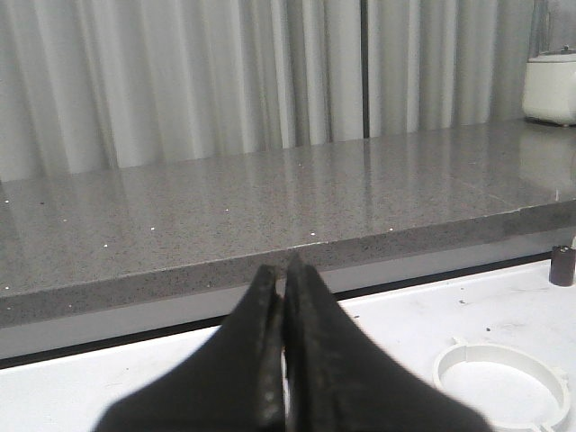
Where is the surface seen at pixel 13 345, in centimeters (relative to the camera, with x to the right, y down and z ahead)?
(-34.4, 18.6, 55.4)

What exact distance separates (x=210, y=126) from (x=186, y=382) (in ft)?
3.84

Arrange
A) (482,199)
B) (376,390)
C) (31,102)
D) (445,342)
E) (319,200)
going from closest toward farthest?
(376,390) → (445,342) → (482,199) → (319,200) → (31,102)

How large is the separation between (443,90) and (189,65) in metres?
0.73

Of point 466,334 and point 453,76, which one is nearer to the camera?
point 466,334

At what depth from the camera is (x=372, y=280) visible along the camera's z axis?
25.44 inches

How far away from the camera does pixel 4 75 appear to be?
103.3cm

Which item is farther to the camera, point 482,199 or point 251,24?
point 251,24

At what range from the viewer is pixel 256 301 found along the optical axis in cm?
9.6

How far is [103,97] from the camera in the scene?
1.11 m

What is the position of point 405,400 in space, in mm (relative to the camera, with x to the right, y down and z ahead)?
(16, 28, 60)

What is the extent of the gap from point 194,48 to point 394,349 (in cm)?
89.1

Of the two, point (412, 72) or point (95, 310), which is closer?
point (95, 310)

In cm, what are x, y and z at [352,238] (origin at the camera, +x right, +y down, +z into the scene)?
(8.8, 5.8, 60.9)

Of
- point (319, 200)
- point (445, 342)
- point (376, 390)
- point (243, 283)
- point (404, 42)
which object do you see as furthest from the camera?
point (404, 42)

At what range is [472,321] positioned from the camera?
1.855 ft

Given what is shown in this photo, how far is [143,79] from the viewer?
1126 mm

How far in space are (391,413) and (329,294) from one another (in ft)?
0.14

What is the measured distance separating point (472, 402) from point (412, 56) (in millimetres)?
1013

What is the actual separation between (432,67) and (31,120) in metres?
1.08

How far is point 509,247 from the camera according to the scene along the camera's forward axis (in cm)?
68.5

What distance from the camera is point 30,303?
541 mm

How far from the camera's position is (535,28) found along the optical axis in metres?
1.30
